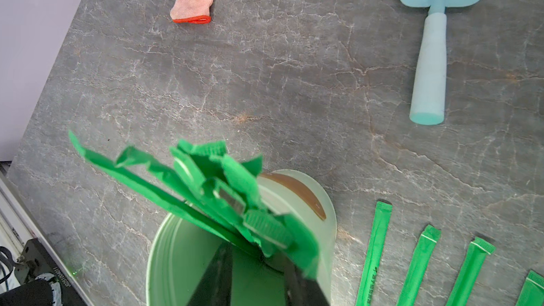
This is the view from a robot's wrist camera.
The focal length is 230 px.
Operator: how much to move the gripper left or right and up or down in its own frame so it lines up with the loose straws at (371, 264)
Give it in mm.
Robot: 113 mm right; 128 mm down
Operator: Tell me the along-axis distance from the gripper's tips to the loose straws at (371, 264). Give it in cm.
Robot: 8.5 cm
